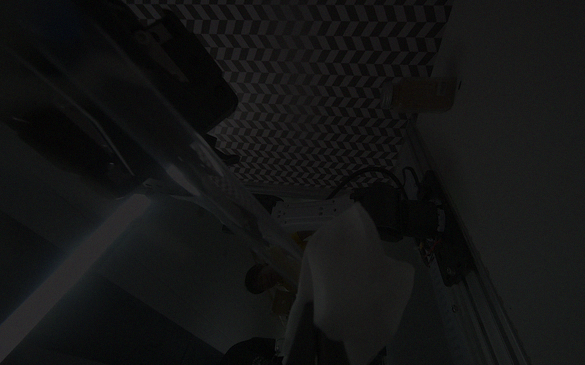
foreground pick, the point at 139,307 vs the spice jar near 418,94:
the spice jar near 418,94
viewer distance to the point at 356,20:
42.8 cm
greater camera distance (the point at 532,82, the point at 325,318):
the point at 532,82
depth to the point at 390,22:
42.1 cm
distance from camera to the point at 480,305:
25.2 cm
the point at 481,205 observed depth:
25.5 cm
